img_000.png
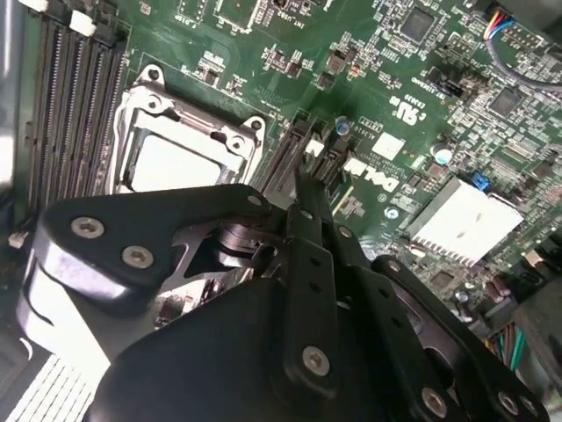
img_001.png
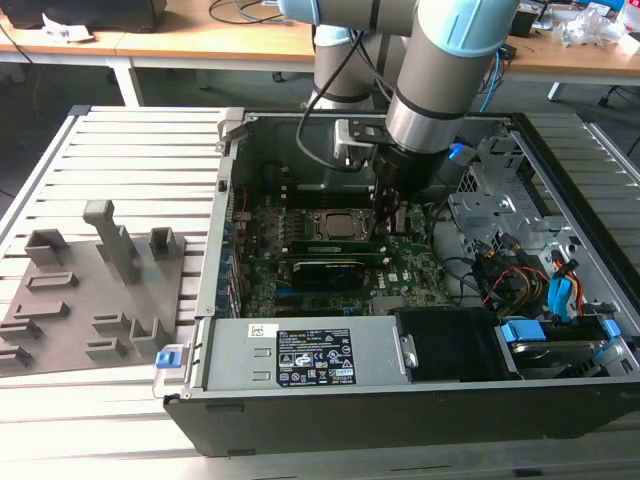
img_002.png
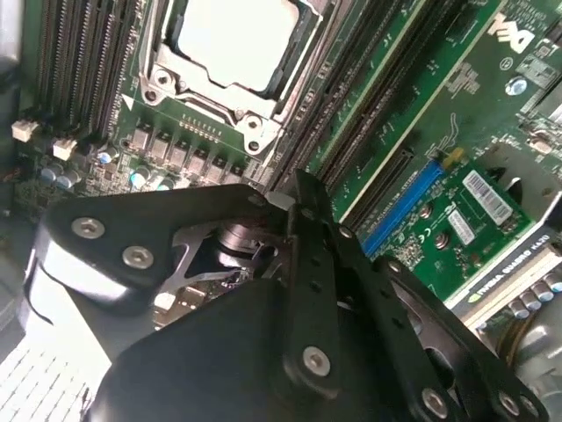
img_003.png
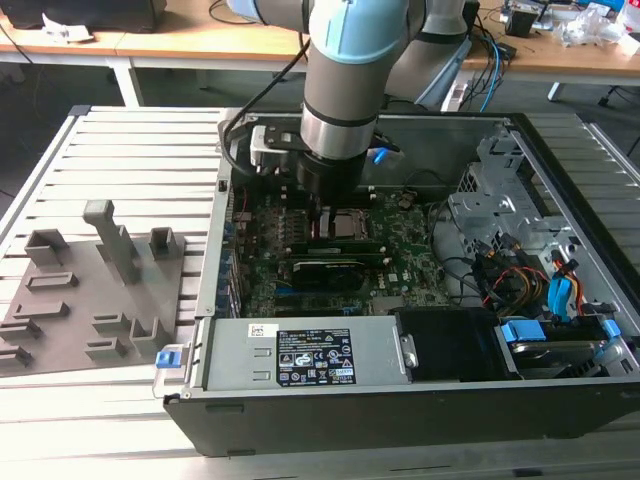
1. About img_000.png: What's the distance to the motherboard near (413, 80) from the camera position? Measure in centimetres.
About 16.5 cm.
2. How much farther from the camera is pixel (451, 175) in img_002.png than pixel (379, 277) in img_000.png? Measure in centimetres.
5.7 cm.
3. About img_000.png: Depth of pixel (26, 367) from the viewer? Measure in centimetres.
About 23.4 cm.
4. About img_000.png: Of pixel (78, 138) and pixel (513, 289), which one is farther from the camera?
Pixel (513, 289).
